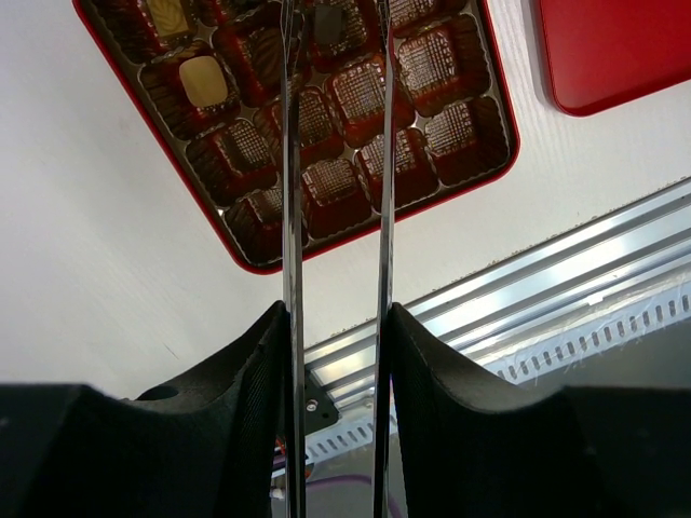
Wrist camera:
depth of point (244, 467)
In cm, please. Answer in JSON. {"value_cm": 7.4}
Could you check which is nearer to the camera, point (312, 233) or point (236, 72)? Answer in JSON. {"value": "point (236, 72)"}
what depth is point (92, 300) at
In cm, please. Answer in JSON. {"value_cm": 33.5}
